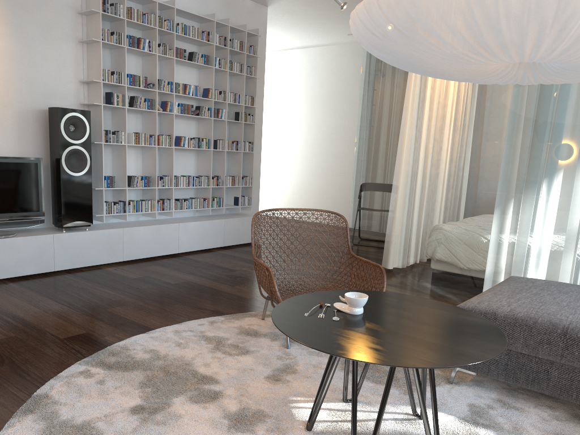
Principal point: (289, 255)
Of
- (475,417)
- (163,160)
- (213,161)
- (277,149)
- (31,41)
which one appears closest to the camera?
(475,417)

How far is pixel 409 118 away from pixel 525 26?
6.79ft

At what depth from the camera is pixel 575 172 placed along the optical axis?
9.87 feet

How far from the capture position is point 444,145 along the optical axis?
3482mm

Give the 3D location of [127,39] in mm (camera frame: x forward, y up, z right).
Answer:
(4427, 1902, -1434)

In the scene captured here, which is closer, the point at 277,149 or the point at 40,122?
the point at 40,122

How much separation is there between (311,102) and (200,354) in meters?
6.25

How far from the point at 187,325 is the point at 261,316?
0.51 meters

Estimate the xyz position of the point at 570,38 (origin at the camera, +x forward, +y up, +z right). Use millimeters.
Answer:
(1605, 693, 899)

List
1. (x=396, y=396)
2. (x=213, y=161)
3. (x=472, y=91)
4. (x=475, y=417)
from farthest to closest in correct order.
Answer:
(x=213, y=161) → (x=472, y=91) → (x=396, y=396) → (x=475, y=417)

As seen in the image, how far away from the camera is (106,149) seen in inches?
184

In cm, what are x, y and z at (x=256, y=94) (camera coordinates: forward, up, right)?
(578, 186, -39)

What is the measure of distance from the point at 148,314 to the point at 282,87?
6085 mm

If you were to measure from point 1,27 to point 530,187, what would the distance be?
4002 mm

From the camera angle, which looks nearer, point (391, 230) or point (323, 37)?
point (391, 230)

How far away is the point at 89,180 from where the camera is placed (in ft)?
13.9

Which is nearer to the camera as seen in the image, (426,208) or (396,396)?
(396,396)

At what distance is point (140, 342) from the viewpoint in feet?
9.01

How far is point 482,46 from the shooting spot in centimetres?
175

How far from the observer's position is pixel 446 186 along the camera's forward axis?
351cm

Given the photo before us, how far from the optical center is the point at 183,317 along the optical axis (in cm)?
322

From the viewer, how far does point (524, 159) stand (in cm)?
318

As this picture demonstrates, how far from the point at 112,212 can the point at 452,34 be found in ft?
11.9
